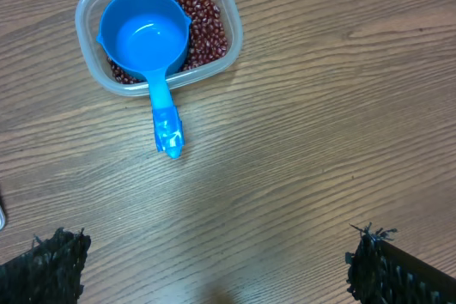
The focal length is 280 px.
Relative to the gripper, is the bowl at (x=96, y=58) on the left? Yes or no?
Yes
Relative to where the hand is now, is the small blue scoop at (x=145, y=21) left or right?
The small blue scoop at (x=145, y=21)? left.
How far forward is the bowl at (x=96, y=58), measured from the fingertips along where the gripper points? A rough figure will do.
22 cm along the approach axis.
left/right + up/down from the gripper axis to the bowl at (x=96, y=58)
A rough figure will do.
Move 13 cm to the left and 4 cm up.
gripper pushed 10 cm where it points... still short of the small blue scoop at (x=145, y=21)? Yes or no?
Yes
